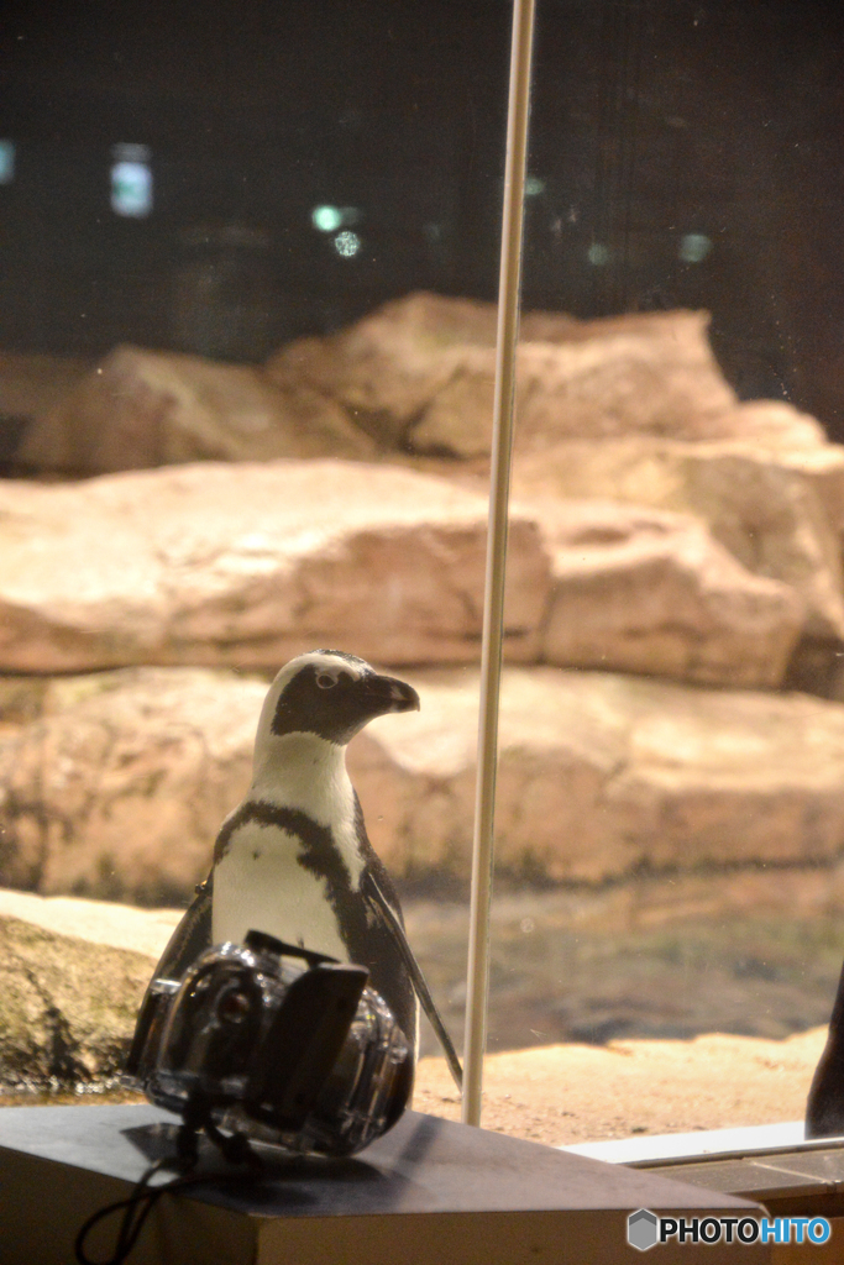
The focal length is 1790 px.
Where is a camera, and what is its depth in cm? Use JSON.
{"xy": [273, 1048], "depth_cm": 108.0}
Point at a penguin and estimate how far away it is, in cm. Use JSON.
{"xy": [310, 840], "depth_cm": 161.1}
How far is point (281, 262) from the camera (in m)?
2.006
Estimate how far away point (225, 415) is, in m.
2.189
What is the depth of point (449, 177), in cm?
222.2
